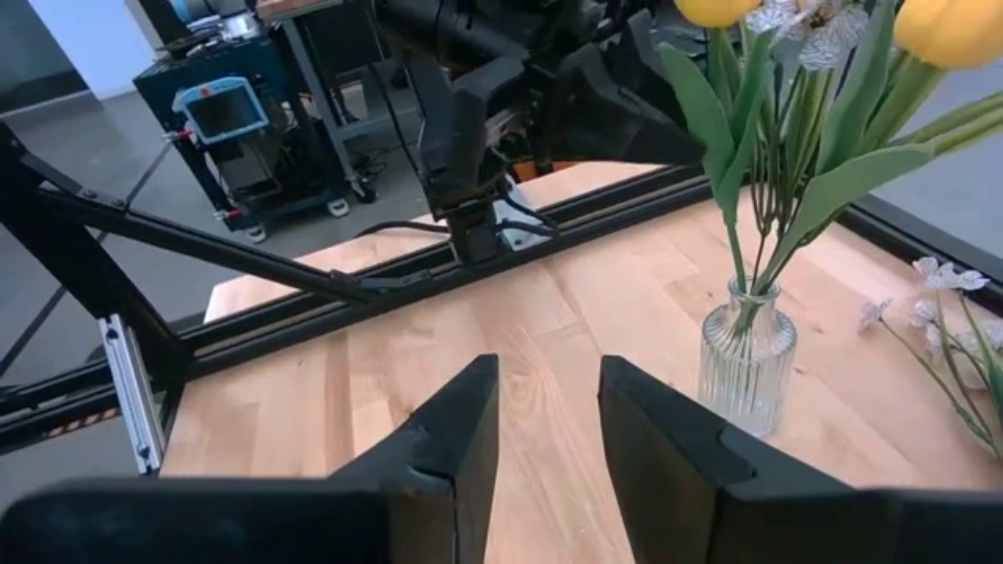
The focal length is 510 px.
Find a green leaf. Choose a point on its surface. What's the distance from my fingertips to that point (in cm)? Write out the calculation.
Where the fingertips would meet: pixel (552, 370), depth: about 10.9 cm
Green leaf: pixel (695, 93), depth: about 22.9 cm
Forward = object depth - fingertip depth = 22.9 - 10.9 = 12.0 cm
Right of the fingertips: about 7.7 cm
Down from the fingertips: about -10.6 cm
Straight-line distance = sqrt(forward^2 + right^2 + down^2) = sqrt(12.0^2 + 7.7^2 + (-10.6)^2) = 17.8 cm
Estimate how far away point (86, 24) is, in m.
4.034
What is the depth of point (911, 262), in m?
0.463
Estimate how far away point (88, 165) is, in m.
3.631
